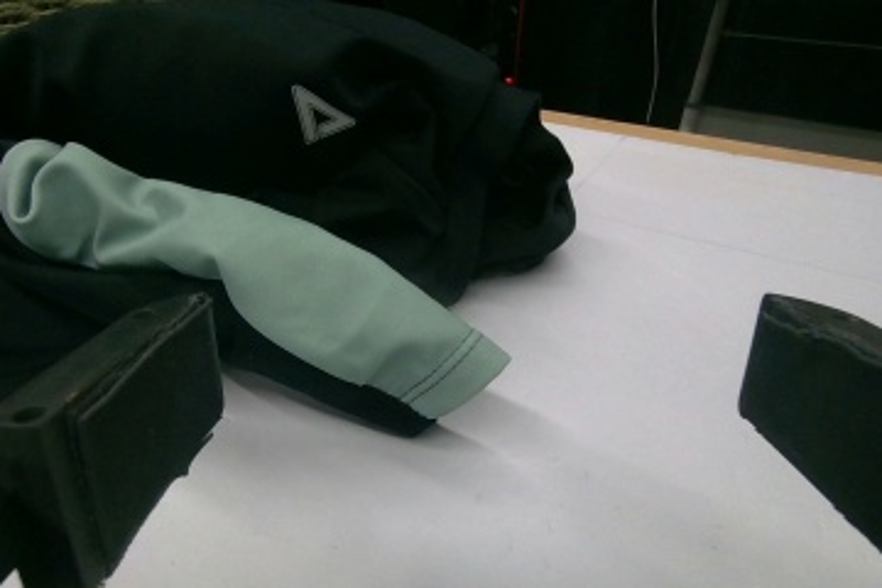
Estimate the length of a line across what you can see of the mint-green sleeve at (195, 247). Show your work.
True size ≈ 17.7 cm
Opposite edges: (0, 164), (496, 375)
Size in the image = √((496 - 0)² + (375 - 164)²) = 539 px
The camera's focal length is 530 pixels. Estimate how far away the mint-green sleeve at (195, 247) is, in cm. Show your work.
Depth = focal length · true size / size in the image = 530 · 17.7 / 539 = 17.4 cm
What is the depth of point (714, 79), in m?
1.435
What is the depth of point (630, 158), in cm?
38.2
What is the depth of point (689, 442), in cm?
17.8
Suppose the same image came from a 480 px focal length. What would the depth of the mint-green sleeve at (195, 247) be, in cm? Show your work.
Depth = focal length · true size / size in the image = 480 · 17.7 / 539 = 15.8 cm
